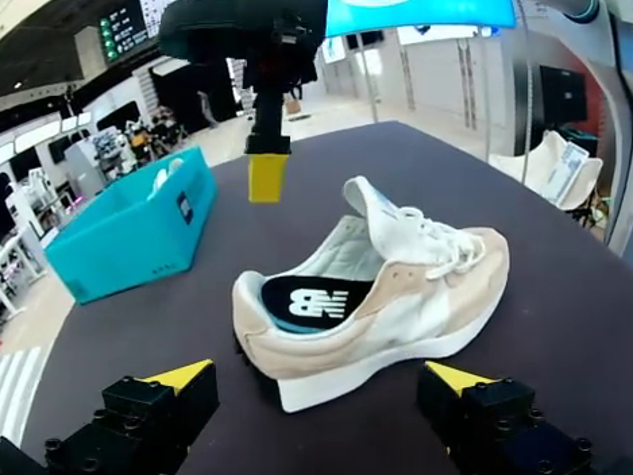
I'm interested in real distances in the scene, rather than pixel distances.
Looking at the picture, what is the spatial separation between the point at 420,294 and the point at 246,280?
12.7cm

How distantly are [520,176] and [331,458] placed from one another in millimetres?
1547

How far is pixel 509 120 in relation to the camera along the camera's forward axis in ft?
5.029

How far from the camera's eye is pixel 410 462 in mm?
158

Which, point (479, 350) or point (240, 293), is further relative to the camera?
point (479, 350)

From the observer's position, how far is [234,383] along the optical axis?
9.95 inches

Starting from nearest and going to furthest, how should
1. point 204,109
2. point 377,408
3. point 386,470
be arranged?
point 386,470, point 377,408, point 204,109

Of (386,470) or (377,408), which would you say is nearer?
(386,470)

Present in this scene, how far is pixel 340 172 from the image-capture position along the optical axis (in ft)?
2.125

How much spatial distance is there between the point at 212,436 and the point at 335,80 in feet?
26.844

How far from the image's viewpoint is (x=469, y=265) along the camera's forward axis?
0.219 metres

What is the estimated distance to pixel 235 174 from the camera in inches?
32.14

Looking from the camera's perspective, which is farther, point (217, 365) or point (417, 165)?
point (417, 165)

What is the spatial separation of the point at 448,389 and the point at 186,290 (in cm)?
40.4

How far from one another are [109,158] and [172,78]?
261.5 centimetres

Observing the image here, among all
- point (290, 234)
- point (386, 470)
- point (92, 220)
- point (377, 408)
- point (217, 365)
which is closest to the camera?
point (386, 470)

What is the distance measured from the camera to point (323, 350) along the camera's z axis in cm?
18.0

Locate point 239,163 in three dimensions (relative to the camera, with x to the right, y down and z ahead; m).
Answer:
(-0.256, -0.248, 0.911)

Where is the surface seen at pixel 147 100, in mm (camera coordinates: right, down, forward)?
(-4522, -3783, 6093)

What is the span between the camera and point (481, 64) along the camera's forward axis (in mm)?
2588

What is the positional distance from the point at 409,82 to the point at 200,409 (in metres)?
5.481

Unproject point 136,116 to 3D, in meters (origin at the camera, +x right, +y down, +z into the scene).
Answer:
(-4.759, -3.314, 6.039)

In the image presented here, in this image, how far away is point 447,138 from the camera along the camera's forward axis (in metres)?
3.203
